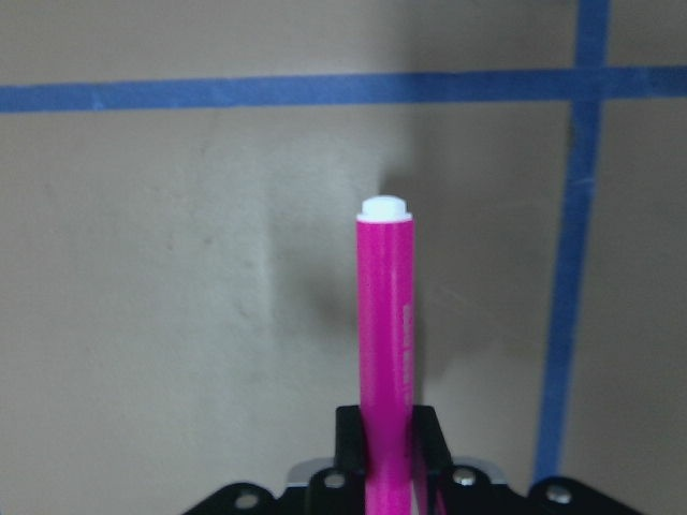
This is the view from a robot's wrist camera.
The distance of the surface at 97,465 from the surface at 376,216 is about 18cm.
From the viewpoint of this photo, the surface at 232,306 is 20cm away.
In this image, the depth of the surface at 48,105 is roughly 18cm.
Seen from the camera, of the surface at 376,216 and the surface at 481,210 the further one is the surface at 481,210.
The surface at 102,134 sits 18cm from the camera.
